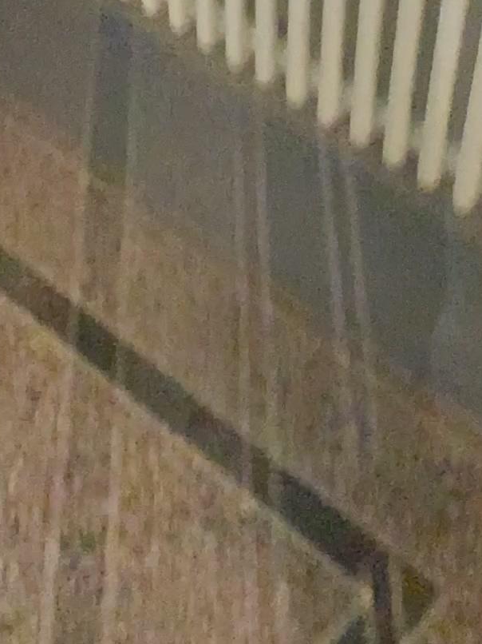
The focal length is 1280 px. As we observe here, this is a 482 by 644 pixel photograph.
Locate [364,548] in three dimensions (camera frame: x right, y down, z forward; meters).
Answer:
(0.14, 0.26, 1.52)

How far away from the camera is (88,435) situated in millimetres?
1627

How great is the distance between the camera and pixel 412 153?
1.27 meters

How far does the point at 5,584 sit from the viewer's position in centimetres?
151

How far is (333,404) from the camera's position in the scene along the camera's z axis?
64.7 inches

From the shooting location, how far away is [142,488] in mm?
1581

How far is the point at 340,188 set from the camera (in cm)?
155

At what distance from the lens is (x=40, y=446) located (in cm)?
162

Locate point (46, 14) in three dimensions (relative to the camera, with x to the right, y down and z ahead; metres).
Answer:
(-0.28, -0.45, 1.85)

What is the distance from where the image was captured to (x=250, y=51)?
57.4 inches

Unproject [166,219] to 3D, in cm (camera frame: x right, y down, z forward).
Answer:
(-11, -15, 187)

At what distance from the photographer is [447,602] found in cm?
148
